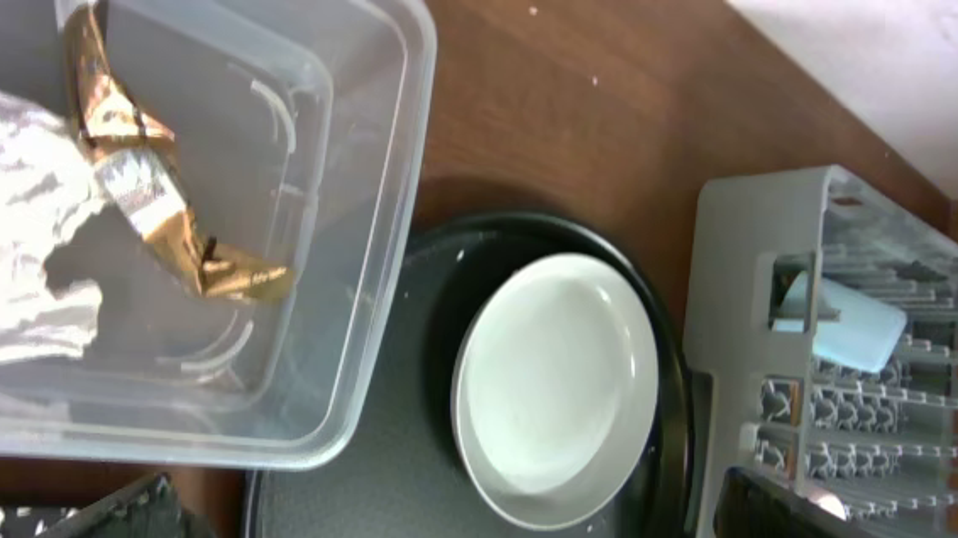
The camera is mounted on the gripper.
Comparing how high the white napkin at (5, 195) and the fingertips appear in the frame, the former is higher.
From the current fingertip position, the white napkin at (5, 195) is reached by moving 17 centimetres to the left, 2 centimetres up and 13 centimetres forward.
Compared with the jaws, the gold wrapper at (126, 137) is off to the left.
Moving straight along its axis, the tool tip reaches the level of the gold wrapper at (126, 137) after 15 centimetres.
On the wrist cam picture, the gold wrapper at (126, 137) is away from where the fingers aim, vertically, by 4 centimetres up.
